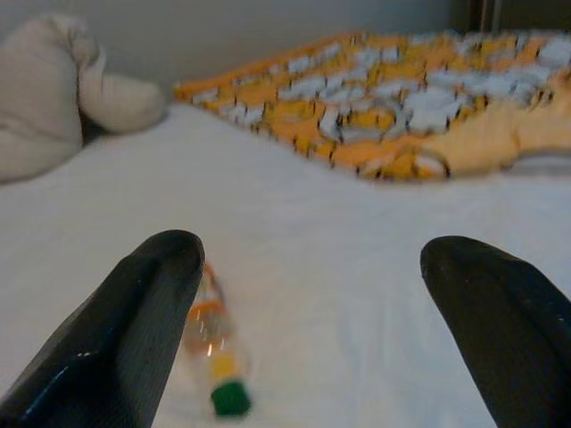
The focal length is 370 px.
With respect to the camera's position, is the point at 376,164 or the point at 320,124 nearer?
the point at 376,164

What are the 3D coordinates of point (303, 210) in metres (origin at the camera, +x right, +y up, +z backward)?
(0.019, 0.007, -0.531)

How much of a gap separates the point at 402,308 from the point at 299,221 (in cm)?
19.8

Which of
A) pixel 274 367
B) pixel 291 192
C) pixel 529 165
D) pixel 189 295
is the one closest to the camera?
pixel 189 295

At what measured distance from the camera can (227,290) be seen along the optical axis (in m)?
0.427

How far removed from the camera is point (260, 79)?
1083 mm

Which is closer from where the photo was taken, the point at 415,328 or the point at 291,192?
the point at 415,328

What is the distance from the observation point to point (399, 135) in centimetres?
62.8

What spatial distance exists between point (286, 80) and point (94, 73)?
49.6cm

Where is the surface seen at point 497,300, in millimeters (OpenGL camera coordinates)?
(40, -16, -71)

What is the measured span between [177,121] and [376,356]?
82.5 centimetres

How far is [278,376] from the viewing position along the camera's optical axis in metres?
0.327

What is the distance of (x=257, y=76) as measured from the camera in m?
1.125

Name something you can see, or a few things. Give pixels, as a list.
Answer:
- small clear bottle [214,343]

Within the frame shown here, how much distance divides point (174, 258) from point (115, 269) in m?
0.013

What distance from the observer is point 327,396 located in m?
0.305

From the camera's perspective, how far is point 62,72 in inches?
34.23

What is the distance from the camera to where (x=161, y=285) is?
2.93 inches
